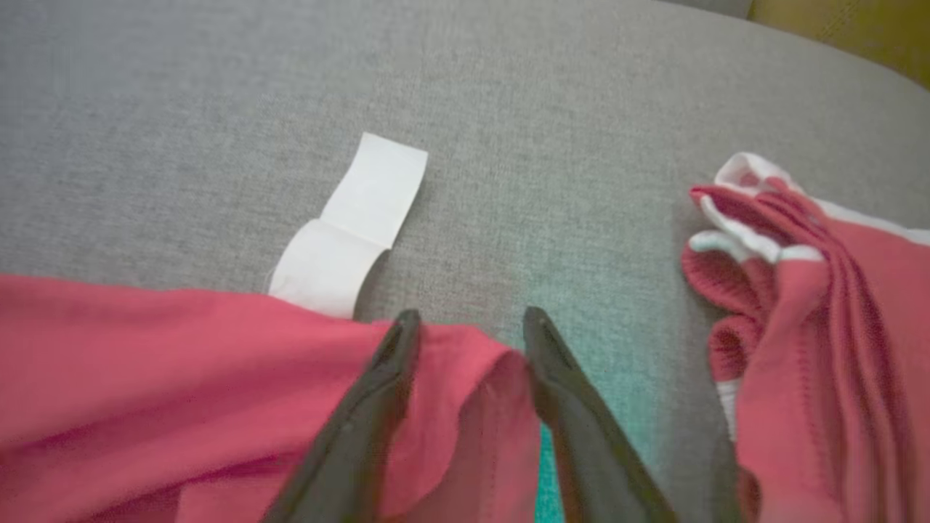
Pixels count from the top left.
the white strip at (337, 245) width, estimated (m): 0.025
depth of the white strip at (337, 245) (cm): 10.7
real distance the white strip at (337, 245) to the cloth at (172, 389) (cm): 5.6
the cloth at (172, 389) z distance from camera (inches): 3.5
